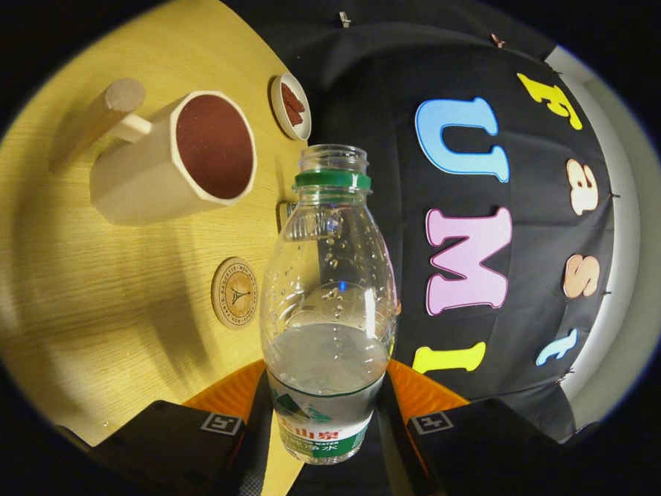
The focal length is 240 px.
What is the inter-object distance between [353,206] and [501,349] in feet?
3.043

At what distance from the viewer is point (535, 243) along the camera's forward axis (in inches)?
22.58

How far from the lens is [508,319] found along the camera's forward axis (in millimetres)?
623

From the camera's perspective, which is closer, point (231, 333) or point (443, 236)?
point (231, 333)

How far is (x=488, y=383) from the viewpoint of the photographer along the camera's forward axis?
26.12 inches

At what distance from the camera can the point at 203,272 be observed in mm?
247

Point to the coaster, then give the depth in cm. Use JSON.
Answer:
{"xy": [235, 294], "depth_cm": 27.7}

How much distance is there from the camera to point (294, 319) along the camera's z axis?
0.086 metres

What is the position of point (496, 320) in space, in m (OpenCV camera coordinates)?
(0.550, 0.269, 0.632)

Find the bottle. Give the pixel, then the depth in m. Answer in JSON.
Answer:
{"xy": [328, 309], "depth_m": 0.084}

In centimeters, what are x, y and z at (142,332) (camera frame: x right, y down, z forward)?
(-16.1, 8.0, 14.9)

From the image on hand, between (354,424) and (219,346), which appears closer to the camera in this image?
(354,424)

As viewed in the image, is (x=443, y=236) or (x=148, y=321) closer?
(x=148, y=321)

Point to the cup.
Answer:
[180,160]

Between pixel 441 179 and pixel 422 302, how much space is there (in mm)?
411

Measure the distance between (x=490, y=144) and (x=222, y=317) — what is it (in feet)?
2.683

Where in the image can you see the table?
(69, 294)

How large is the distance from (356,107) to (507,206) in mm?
567

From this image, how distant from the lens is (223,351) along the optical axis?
0.747ft

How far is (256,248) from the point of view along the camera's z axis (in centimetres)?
35.8

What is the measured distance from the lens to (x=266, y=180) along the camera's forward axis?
1.467 feet
